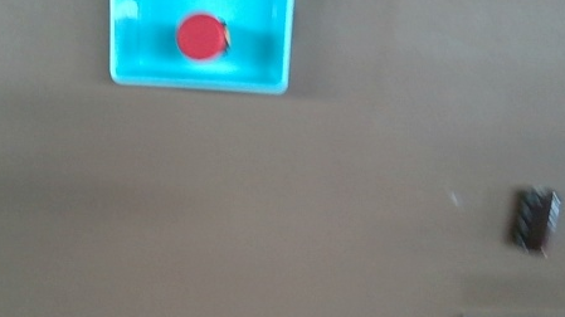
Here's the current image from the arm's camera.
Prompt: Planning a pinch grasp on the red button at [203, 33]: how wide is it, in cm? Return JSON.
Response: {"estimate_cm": 3.9}

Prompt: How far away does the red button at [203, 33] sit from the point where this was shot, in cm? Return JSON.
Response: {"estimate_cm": 38.0}

